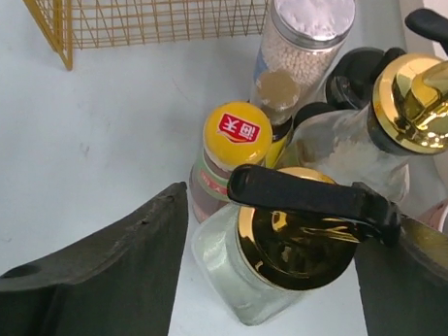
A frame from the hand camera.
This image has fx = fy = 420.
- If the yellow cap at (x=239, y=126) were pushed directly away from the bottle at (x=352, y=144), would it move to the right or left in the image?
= left
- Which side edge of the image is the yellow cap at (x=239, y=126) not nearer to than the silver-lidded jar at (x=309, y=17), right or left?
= right
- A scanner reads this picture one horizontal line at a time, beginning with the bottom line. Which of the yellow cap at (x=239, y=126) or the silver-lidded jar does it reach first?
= the yellow cap
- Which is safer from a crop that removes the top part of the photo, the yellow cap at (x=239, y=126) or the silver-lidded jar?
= the yellow cap
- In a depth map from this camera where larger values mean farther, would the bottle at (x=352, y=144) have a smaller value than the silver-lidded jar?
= yes
